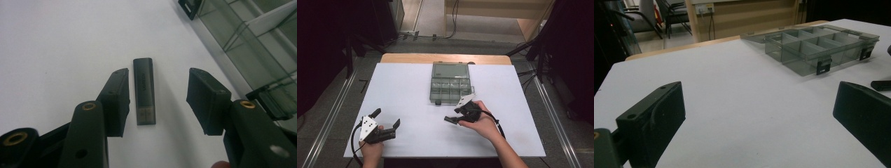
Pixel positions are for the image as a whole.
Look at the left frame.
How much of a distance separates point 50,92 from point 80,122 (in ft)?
0.366

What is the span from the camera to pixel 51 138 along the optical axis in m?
0.061

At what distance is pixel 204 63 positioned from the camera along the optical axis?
148 mm

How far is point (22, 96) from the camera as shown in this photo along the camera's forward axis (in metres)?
0.147

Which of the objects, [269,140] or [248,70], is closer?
[269,140]

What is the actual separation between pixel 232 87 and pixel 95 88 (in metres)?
0.129

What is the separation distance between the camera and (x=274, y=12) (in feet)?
0.381

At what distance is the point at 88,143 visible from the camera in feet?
0.165

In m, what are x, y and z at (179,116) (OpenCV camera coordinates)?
(0.028, 0.029, 0.134)

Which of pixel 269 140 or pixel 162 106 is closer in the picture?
pixel 269 140

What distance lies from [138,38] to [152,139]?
10.2cm

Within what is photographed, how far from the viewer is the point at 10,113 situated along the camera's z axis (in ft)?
0.468

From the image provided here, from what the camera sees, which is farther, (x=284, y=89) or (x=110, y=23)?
(x=110, y=23)

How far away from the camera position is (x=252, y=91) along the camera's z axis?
0.404ft

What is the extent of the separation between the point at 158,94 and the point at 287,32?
14.1 centimetres

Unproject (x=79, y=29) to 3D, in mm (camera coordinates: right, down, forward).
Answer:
(-76, -60, 168)

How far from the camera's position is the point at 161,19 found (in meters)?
0.167
